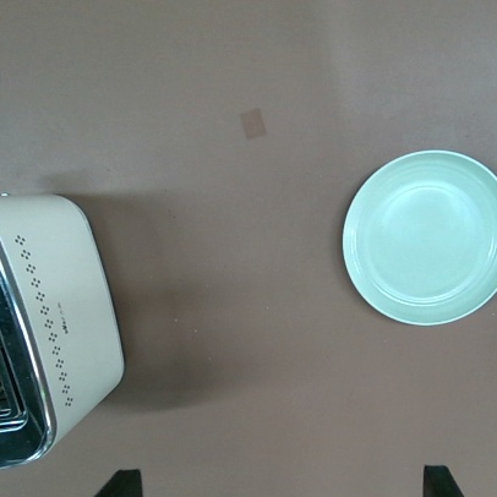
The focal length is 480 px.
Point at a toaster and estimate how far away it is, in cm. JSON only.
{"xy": [22, 348], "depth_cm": 40.9}
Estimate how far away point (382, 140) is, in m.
0.54
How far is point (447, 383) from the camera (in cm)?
60.1
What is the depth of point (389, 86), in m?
0.52
